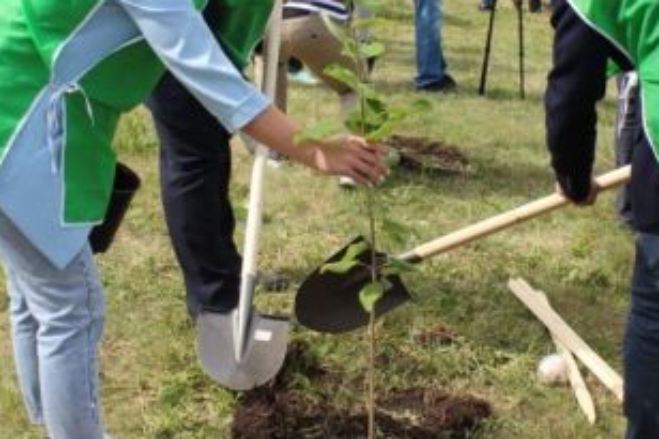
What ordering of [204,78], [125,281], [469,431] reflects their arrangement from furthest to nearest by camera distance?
1. [125,281]
2. [469,431]
3. [204,78]

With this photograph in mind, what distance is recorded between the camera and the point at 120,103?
244 cm

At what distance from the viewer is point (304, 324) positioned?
3262 mm

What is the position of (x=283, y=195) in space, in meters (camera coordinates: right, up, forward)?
(-0.20, 0.11, 5.20)

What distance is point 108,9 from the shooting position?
225 cm

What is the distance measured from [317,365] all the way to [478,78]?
5024mm

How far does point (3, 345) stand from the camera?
364 centimetres

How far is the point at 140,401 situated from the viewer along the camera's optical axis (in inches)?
132

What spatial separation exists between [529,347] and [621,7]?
1.56 metres

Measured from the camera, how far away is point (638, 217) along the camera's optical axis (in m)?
2.54

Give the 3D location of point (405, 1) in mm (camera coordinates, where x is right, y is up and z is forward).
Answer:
(847, 2433, 12803)

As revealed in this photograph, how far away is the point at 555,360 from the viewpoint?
355 centimetres

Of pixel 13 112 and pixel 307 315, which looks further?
pixel 307 315

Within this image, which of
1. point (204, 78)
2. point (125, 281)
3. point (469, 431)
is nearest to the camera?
point (204, 78)

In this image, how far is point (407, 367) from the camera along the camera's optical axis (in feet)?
11.8

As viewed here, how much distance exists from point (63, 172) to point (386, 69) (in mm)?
6305

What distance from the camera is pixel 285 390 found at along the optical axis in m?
3.42

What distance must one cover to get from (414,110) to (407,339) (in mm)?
1401

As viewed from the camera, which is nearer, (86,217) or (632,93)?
(86,217)

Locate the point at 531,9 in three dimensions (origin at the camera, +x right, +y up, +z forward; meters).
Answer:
(2.41, 2.49, 13.60)

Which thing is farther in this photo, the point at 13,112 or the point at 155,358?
the point at 155,358

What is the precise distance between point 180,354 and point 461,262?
1284mm

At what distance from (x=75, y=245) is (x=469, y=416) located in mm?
1356
